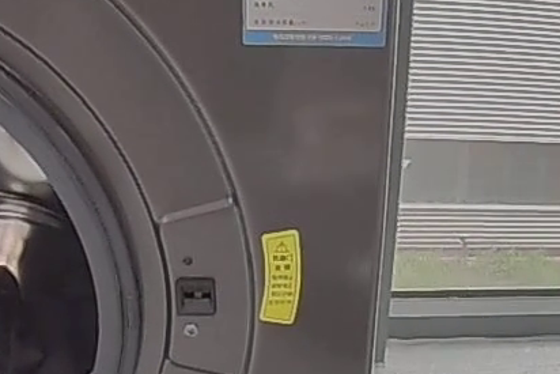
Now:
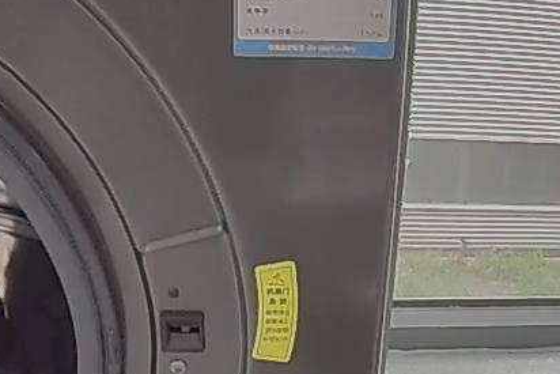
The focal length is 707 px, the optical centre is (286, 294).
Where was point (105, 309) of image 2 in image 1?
[124, 275]
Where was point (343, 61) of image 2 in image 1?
[340, 50]
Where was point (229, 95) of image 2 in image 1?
[238, 80]
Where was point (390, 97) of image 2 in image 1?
[384, 84]
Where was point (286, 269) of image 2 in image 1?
[290, 237]
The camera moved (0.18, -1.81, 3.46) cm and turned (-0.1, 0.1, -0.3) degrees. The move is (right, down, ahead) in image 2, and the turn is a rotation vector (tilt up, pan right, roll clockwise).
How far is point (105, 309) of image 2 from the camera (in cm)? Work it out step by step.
In image 1: (124, 275)
Lens distortion: small
Without the rotation = (124, 275) rotated by (0.1, -0.1, 0.3) degrees = (123, 273)
Shift in y = 273 - 309 = -36 px
Pixels from centre = 273 - 294 = -21 px
Depth = (focal length * move down - pixels from centre * move ahead) / shift = (707 * (-1.81) - (-21) * 3.46) / (-36) = (-1279.67 - (-72.66)) / (-36) = -1207.01 / (-36) = 33.5 cm
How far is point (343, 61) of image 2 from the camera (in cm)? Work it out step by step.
In image 1: (340, 50)
Lens distortion: too large to triangulate
Estimated depth ~ 28.6 cm
